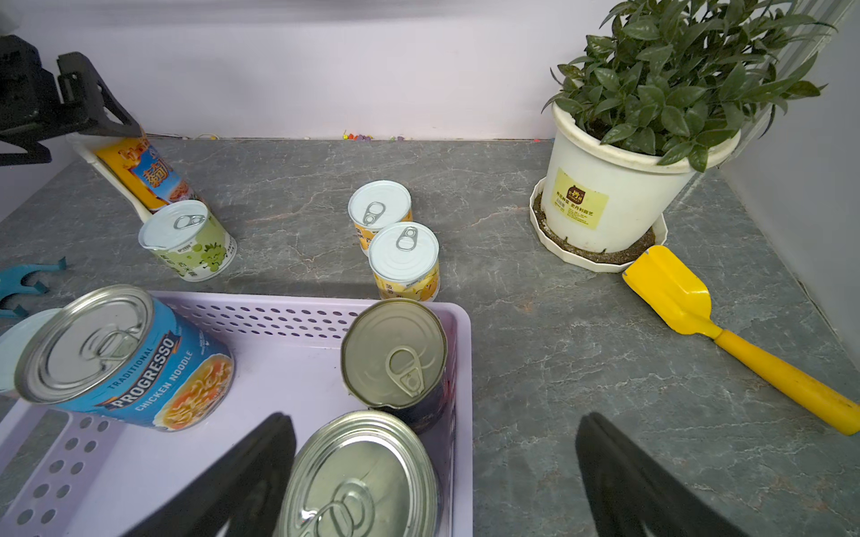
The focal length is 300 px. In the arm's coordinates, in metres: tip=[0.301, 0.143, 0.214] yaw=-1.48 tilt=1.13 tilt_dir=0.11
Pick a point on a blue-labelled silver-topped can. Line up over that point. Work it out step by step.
Blue-labelled silver-topped can: pixel (395, 370)
Going straight down, the gripper lands at: (445, 484)
Offset right in the picture ≈ -0.029 m
Offset up in the picture ≈ 0.052 m
Picture right, in the arm's axes = (cos(yaw), sin(yaw)) = (cos(-1.48), sin(-1.48)) = (0.091, -0.996)
Picture up, in the arm's axes = (-sin(yaw), cos(yaw)) = (0.996, 0.091)
Move = offset right · picture right + offset up · picture up = -0.029 · (0.091, -0.996) + 0.052 · (0.996, 0.091) = (0.049, 0.034) m
Target = tip + move = (0.301, 0.143) + (0.049, 0.034) = (0.350, 0.177) m
Length of the move = √(0.049² + 0.034²) = 0.060 m
Lined up before the move (within 0.02 m)? 0.060 ≥ 0.02, so no
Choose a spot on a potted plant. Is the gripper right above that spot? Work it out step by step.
Potted plant: pixel (664, 88)
Going straight down, the gripper lands at: (445, 484)
Offset right in the picture ≈ 0.186 m
Offset up in the picture ≈ 0.236 m
Picture right, in the arm's axes = (cos(yaw), sin(yaw)) = (cos(-1.48), sin(-1.48)) = (0.091, -0.996)
Picture up, in the arm's axes = (-sin(yaw), cos(yaw)) = (0.996, 0.091)
Move = offset right · picture right + offset up · picture up = 0.186 · (0.091, -0.996) + 0.236 · (0.996, 0.091) = (0.252, -0.164) m
Target = tip + move = (0.301, 0.143) + (0.252, -0.164) = (0.553, -0.021) m
Length of the move = √(0.252² + (-0.164)²) = 0.301 m
Lined up (within 0.02 m)? 0.301 ≥ 0.02, so no
